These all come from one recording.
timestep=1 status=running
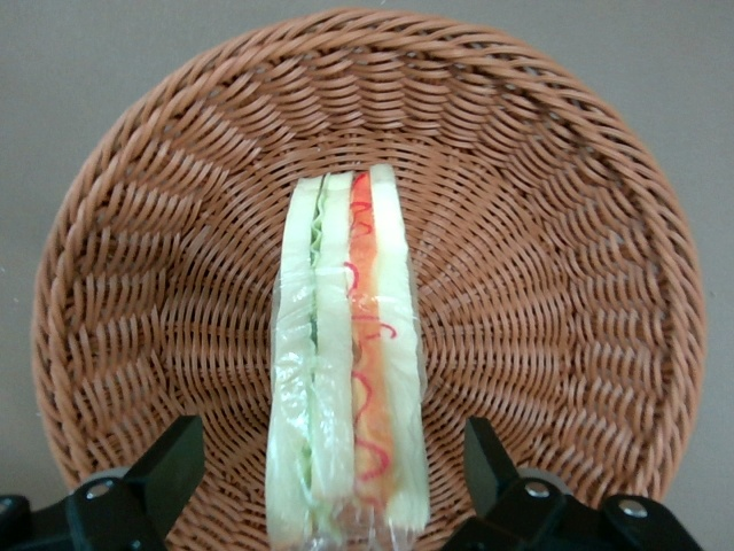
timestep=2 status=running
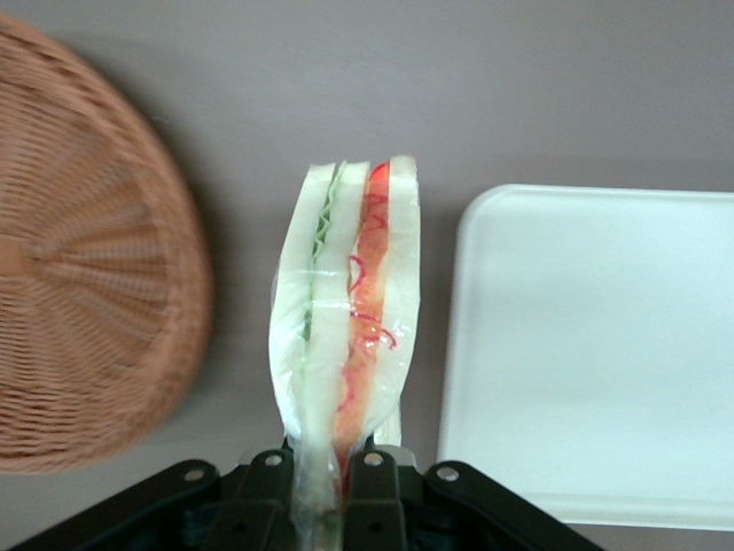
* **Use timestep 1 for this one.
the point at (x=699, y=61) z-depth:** 24 cm.
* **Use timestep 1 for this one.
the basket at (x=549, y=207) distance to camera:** 22 cm.
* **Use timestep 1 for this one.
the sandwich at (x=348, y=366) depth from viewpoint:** 14 cm.
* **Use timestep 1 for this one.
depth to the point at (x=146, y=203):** 20 cm.
